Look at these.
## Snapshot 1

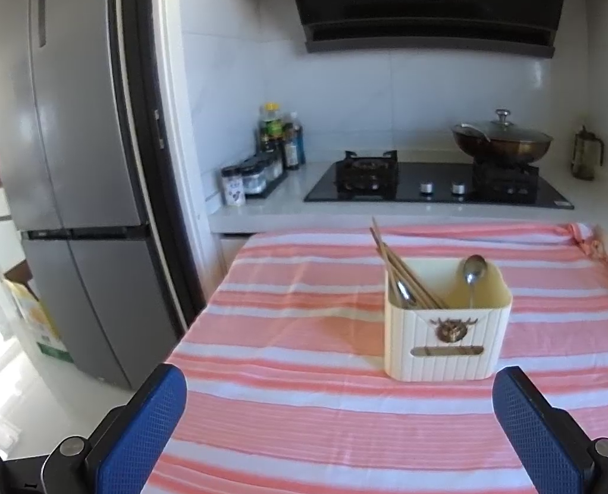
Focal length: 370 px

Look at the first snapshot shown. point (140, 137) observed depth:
83.6 cm
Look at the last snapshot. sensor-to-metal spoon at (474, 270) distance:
48.9 cm
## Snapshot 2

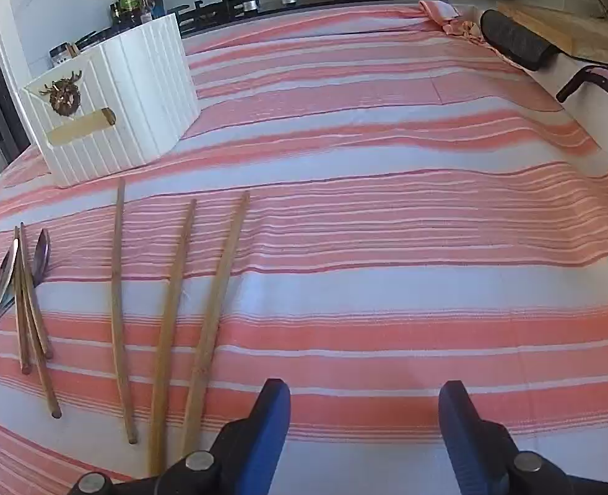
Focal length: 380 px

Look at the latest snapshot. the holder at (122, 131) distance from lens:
30.5 cm
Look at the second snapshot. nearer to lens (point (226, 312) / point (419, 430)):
point (419, 430)
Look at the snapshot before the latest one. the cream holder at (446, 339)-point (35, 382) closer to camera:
the cream holder at (446, 339)
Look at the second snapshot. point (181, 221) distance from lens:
24.0 cm
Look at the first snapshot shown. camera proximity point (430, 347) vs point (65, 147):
point (430, 347)
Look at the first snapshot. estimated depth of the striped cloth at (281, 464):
36.6 cm
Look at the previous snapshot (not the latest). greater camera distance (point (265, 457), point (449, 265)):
point (449, 265)
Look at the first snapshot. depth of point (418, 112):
124.3 cm
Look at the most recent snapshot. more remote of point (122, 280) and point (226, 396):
point (122, 280)
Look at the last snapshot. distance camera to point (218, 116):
37.3 cm
